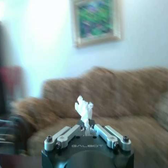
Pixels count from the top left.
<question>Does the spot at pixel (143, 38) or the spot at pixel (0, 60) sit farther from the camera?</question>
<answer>spot at pixel (0, 60)</answer>
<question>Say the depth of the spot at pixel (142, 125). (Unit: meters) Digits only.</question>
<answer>1.39</answer>
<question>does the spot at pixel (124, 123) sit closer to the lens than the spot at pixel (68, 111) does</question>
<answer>Yep.</answer>
